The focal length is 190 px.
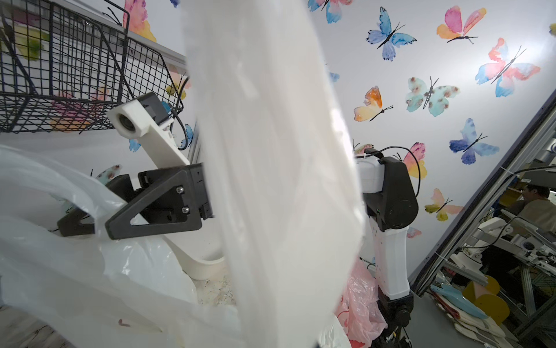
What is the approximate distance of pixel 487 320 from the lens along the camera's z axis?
0.735m

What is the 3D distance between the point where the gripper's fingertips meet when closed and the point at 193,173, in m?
0.140

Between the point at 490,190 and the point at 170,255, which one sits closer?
the point at 170,255

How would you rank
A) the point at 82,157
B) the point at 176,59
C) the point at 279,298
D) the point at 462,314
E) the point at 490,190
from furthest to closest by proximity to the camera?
the point at 462,314 → the point at 490,190 → the point at 176,59 → the point at 82,157 → the point at 279,298

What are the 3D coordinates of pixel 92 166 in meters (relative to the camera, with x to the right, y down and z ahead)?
(-0.438, -0.024, 0.453)

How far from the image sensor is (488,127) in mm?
619

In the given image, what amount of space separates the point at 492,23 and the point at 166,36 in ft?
2.929

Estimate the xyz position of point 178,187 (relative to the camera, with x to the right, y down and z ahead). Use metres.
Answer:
(-0.092, 0.008, 0.176)

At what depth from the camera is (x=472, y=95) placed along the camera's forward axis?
1.986 ft

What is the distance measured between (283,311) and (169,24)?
63.8cm

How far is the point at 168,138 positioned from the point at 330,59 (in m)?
0.631

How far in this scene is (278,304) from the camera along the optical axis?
0.085 m

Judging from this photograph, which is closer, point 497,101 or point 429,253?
point 497,101

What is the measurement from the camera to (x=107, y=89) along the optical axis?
1.310ft

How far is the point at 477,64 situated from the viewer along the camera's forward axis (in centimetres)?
58.3

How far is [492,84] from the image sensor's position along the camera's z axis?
58.8 centimetres

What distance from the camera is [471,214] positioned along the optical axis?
67.0cm

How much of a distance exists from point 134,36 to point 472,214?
1.063 metres

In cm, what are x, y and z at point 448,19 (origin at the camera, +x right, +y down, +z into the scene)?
(49.0, -43.3, 56.9)

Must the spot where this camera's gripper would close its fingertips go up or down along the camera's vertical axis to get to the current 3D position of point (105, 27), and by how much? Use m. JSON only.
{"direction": "up", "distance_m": 0.293}

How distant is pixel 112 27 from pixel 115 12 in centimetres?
5.4

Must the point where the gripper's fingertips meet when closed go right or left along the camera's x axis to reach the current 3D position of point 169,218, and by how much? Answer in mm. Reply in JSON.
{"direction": "left", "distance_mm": 103}

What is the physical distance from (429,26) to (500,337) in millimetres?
1021

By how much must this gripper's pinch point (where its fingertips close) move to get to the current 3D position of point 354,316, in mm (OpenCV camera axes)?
(156, 224, 317)

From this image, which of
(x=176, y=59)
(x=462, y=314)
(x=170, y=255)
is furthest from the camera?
(x=462, y=314)

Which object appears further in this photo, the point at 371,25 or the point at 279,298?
the point at 371,25

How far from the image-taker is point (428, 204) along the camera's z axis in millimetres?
715
